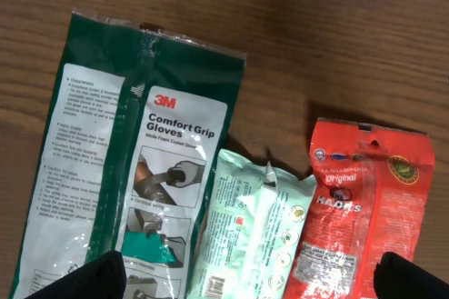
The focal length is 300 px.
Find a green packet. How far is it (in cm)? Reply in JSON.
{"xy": [261, 198], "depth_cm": 22.5}
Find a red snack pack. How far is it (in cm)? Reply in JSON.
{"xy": [372, 160], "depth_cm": 23.2}
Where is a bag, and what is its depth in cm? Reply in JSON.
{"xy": [148, 83], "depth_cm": 22.7}
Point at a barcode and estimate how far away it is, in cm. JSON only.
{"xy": [214, 286], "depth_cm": 23.0}
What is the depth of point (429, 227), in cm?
26.8
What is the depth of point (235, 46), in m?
0.244
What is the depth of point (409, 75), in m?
0.260
